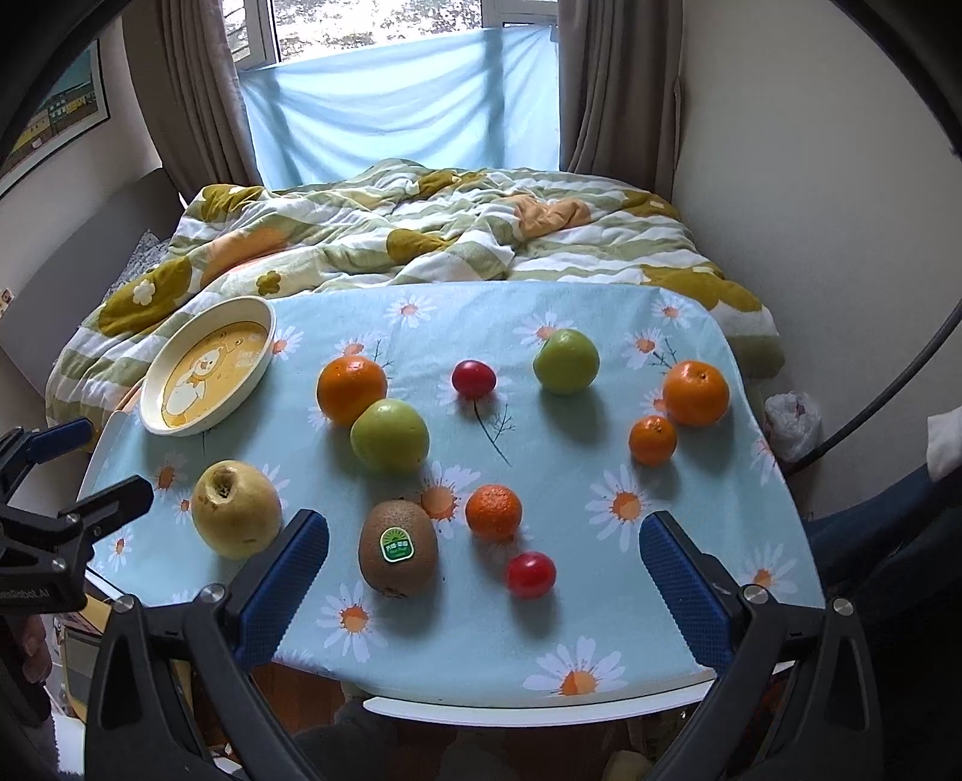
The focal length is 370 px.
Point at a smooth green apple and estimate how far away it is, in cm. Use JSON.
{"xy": [389, 437], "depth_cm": 23.7}
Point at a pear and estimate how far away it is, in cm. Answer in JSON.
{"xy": [235, 505], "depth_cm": 19.7}
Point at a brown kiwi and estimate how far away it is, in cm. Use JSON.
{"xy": [398, 562], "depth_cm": 19.6}
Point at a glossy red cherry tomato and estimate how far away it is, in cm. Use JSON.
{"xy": [533, 573], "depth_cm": 19.7}
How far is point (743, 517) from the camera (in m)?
0.222
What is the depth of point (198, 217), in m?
0.816
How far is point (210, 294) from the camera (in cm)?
69.6
